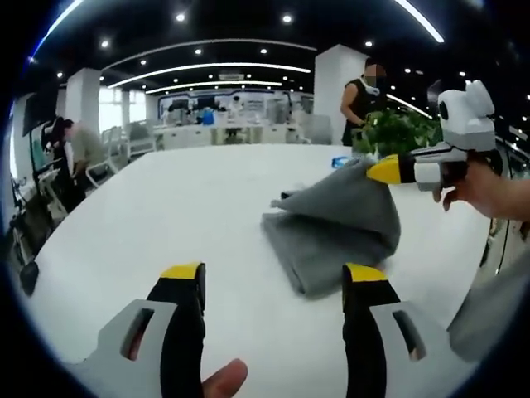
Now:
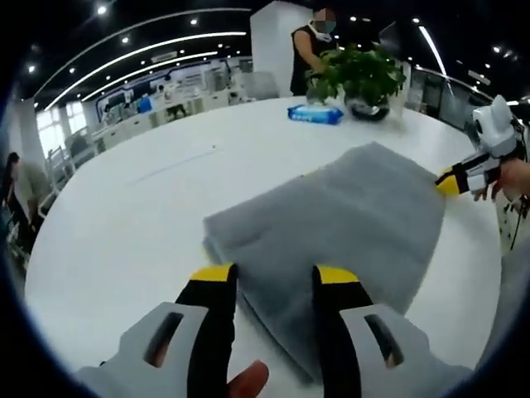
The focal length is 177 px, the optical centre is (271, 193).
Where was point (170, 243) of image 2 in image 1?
[244, 220]
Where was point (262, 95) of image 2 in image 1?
[317, 137]
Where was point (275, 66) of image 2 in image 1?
[332, 109]
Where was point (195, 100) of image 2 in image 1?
[255, 127]
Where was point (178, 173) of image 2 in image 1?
[249, 186]
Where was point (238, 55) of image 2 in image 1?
[300, 90]
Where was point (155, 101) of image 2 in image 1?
[218, 117]
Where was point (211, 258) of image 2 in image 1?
[269, 231]
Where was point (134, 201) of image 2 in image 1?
[215, 194]
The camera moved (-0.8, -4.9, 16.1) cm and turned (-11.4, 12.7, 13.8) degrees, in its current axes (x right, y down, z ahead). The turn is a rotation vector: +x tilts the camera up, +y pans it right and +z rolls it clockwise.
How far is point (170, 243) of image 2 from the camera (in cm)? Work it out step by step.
In image 1: (244, 220)
Lens distortion: too large to triangulate
Depth by eye ≈ 17.0 cm
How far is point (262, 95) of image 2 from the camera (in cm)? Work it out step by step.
In image 1: (317, 137)
Lens distortion: too large to triangulate
Depth by eye ≈ 214.4 cm
